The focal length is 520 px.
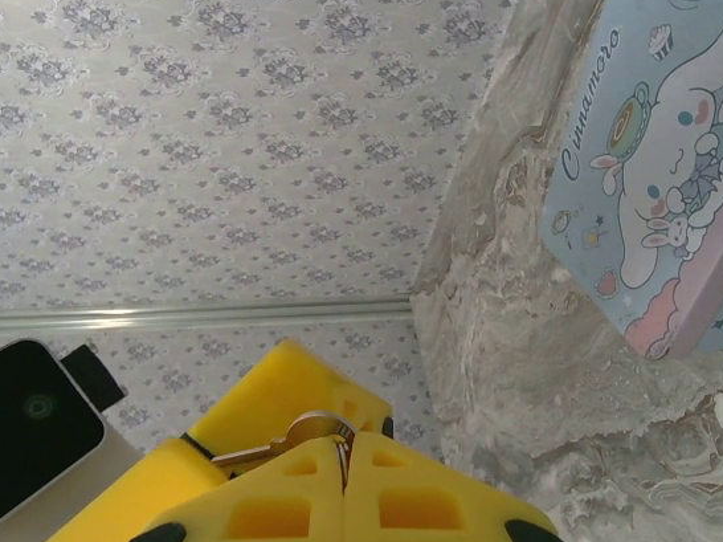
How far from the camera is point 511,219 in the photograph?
547mm

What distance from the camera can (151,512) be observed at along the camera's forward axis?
0.09m

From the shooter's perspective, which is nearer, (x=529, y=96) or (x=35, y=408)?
(x=35, y=408)

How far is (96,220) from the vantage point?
2.402 feet

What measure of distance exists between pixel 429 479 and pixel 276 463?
2.4cm

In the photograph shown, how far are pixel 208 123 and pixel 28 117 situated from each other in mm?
205

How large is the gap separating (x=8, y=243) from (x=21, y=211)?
8.4 cm

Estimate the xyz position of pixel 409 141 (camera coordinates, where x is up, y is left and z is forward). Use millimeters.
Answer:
(172, -63, 688)

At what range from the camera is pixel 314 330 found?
968 millimetres

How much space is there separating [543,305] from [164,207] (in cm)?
52.7

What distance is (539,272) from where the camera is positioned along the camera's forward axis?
0.50 m

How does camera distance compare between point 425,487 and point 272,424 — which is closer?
point 425,487

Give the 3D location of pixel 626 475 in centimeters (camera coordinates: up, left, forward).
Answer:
(-14.9, -19.3, 38.4)

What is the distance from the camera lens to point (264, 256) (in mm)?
854

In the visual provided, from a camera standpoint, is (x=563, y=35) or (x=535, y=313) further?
(x=535, y=313)

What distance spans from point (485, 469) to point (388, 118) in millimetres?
450

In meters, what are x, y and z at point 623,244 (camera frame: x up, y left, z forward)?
(0.014, -0.133, 0.268)

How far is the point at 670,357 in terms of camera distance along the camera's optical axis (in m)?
0.25

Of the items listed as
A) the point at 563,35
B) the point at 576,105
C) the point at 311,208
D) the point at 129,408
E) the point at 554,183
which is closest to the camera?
the point at 576,105

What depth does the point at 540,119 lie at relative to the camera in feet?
1.59

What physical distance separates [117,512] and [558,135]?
0.46 meters

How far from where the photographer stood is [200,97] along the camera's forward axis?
592 millimetres

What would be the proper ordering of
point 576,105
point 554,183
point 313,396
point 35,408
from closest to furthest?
point 313,396 < point 35,408 < point 576,105 < point 554,183
